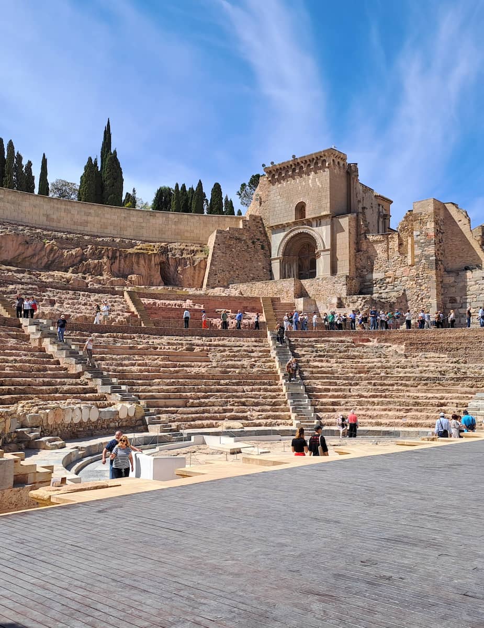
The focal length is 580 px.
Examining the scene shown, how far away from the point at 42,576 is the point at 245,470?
14.2 ft

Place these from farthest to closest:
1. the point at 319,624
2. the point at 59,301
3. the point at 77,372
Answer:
the point at 59,301
the point at 77,372
the point at 319,624

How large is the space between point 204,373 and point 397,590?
48.8 ft

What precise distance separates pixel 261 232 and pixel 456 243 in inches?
477

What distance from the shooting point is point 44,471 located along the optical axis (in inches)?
323

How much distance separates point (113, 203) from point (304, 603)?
39922mm

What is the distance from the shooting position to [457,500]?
5734mm

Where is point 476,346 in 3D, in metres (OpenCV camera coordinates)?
(8.11, 1.13, 20.19)

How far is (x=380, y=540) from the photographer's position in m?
4.43

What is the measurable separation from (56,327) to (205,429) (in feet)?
23.6

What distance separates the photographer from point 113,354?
60.3 ft

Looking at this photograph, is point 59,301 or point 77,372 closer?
point 77,372

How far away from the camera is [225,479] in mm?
7098

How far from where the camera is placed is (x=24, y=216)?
107 feet

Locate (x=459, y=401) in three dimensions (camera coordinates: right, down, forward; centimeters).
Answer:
(622, 249, 1670)

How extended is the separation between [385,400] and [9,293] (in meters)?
16.4

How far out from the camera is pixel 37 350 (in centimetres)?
1698

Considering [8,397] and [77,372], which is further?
[77,372]

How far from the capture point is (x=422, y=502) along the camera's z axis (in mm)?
5684

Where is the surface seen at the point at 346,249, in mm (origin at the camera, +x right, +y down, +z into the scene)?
(5755, -3572, 32312)

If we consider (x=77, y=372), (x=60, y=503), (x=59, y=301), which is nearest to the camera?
(x=60, y=503)

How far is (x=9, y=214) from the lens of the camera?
1273 inches

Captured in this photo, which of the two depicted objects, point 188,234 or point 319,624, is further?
point 188,234
